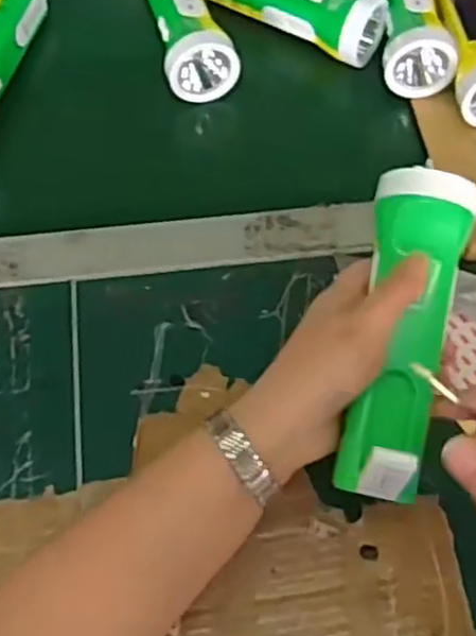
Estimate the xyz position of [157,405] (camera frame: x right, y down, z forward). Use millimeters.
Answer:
(-49, 53, 460)

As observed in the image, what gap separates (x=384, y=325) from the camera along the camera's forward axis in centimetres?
36.7

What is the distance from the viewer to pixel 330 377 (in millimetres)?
360

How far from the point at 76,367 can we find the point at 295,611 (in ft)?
0.64

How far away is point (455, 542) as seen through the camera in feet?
1.39

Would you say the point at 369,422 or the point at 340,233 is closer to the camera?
the point at 369,422

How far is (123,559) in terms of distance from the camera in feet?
1.12

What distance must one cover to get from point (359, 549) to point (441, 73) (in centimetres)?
35.2

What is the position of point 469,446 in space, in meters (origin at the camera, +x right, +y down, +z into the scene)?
(0.096, 0.053, 0.313)

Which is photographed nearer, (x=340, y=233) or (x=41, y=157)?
(x=340, y=233)

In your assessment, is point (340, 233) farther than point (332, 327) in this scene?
Yes

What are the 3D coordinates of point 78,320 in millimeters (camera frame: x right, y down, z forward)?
(-103, 1, 489)

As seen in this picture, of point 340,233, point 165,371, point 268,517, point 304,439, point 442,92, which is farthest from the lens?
point 442,92

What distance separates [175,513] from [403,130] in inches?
15.95

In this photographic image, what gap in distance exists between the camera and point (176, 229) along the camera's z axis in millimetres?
517

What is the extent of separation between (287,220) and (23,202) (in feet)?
0.70

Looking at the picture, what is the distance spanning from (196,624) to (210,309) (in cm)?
19.1

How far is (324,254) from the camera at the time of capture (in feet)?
1.67

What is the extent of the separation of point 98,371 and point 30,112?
0.26m

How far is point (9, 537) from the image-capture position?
42.2 centimetres

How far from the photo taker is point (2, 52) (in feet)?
1.85

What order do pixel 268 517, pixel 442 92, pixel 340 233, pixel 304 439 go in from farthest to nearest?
1. pixel 442 92
2. pixel 340 233
3. pixel 268 517
4. pixel 304 439

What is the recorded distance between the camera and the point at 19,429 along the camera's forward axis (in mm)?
452
